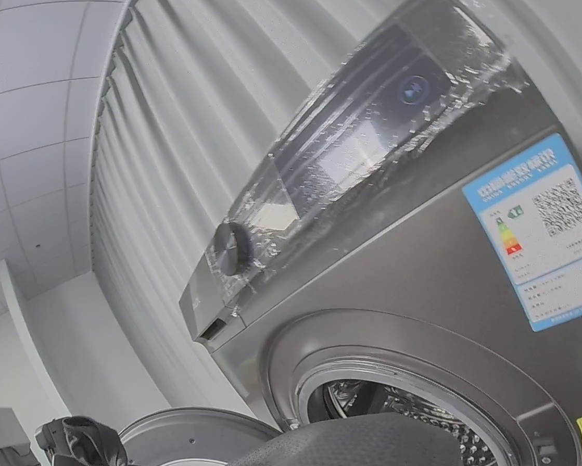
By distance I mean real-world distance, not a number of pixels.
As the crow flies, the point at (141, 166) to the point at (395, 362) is 74.0 in.
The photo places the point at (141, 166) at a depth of 66.2 in.
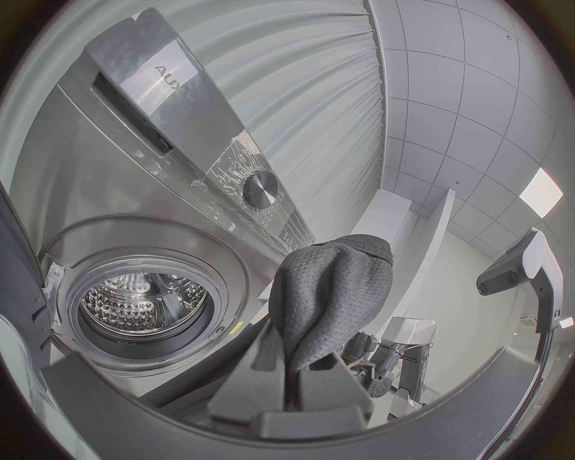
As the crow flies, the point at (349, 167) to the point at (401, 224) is 70.1 in.
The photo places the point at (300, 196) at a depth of 44.6 in.
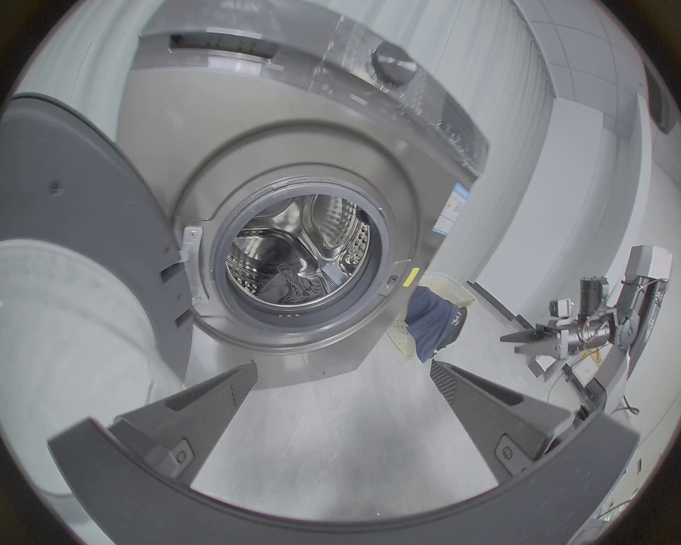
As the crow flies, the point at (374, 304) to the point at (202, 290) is 14.0 in.
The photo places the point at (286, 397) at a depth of 19.9 in.
